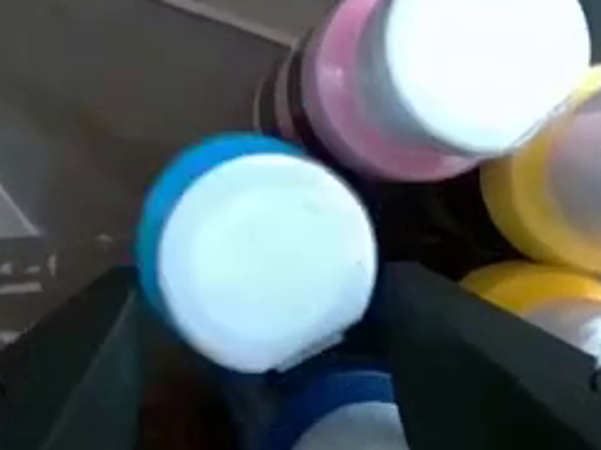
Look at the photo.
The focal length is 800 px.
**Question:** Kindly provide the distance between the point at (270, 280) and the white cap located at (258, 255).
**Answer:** 3mm.

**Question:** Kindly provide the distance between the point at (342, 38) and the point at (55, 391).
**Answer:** 73mm.

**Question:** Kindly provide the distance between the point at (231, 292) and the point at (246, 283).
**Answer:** 2mm.

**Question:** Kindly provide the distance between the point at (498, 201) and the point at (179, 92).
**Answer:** 98mm.

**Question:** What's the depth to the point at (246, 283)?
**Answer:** 98mm.

